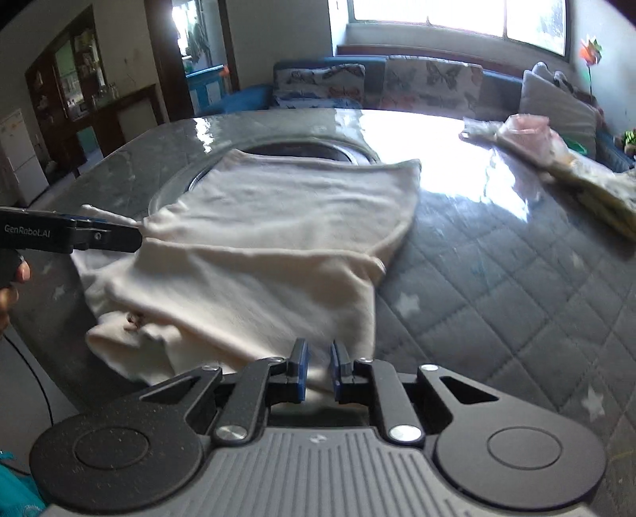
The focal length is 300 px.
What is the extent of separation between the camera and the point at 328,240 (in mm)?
256

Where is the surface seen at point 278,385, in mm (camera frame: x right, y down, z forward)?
(-13, 35, 89)

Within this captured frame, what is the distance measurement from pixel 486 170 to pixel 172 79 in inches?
115.05

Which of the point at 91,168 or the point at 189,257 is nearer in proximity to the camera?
the point at 189,257

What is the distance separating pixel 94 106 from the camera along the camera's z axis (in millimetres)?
1929

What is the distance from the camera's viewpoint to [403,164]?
1.116 ft

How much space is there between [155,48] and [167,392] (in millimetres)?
3037

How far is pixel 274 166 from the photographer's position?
396mm

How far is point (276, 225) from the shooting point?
28.5 centimetres

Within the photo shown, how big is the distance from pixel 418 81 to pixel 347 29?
3.566ft

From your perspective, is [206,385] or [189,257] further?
[189,257]

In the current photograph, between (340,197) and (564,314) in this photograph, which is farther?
(340,197)

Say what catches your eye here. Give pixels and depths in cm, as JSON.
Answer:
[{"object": "garment", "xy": [278, 239], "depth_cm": 26.7}]

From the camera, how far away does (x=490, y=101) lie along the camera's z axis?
4.551 ft

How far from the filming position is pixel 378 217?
277 mm

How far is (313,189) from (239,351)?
0.736ft

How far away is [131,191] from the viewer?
1.348 ft

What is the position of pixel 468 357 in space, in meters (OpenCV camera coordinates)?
(0.099, 0.054, 0.172)
